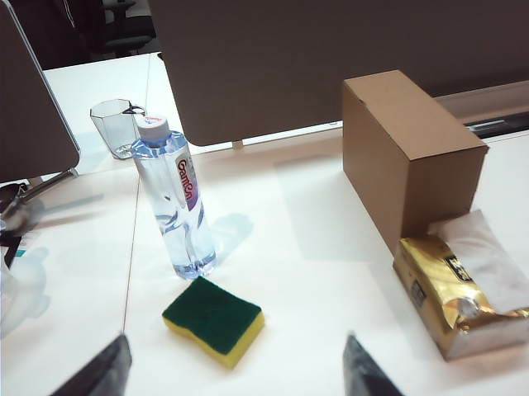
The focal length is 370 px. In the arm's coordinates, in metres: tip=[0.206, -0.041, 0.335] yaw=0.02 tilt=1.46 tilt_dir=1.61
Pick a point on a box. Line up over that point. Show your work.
Box: at (412, 160)
Spot straight below the gripper: below the picture
Offset right in the picture ≈ 0.143 m
Offset up in the picture ≈ 0.305 m
Picture right, in the arm's axes = (cos(yaw), sin(yaw)) = (cos(0.02), sin(0.02)) = (1.000, 0.020)
Picture up, in the arm's axes = (-sin(yaw), cos(yaw)) = (-0.020, 1.000)
Move = offset right × picture right + offset up × picture up = 0.143 × (1.000, 0.020) + 0.305 × (-0.020, 1.000) = (0.137, 0.308) m
Target = tip + move = (0.206, -0.041) + (0.137, 0.308) = (0.343, 0.267) m
Length of the move = √(0.137² + 0.308²) = 0.337 m
Lined up before moving (within 0.02 m)? 0.337 ≥ 0.02, so no
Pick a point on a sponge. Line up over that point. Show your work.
Sponge: at (223, 322)
Spot straight below the gripper: below the picture
Offset right in the picture ≈ -0.085 m
Offset up in the picture ≈ 0.218 m
Picture right, in the arm's axes = (cos(yaw), sin(yaw)) = (cos(0.02), sin(0.02)) = (1.000, 0.020)
Picture up, in the arm's axes = (-sin(yaw), cos(yaw)) = (-0.020, 1.000)
Move = offset right × picture right + offset up × picture up = -0.085 × (1.000, 0.020) + 0.218 × (-0.020, 1.000) = (-0.089, 0.216) m
Target = tip + move = (0.206, -0.041) + (-0.089, 0.216) = (0.117, 0.175) m
Length of the move = √((-0.089)² + 0.216²) = 0.234 m
Lined up before moving (within 0.02 m)? 0.234 ≥ 0.02, so no
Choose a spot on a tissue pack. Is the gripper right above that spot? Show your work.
Tissue pack: at (464, 325)
Spot straight below the gripper: below the picture
Offset right in the picture ≈ 0.169 m
Offset up in the picture ≈ 0.182 m
Picture right, in the arm's axes = (cos(yaw), sin(yaw)) = (cos(0.02), sin(0.02)) = (1.000, 0.020)
Picture up, in the arm's axes = (-sin(yaw), cos(yaw)) = (-0.020, 1.000)
Move = offset right × picture right + offset up × picture up = 0.169 × (1.000, 0.020) + 0.182 × (-0.020, 1.000) = (0.165, 0.185) m
Target = tip + move = (0.206, -0.041) + (0.165, 0.185) = (0.371, 0.144) m
Length of the move = √(0.165² + 0.185²) = 0.248 m
Lined up (within 0.02 m)? 0.248 ≥ 0.02, so no
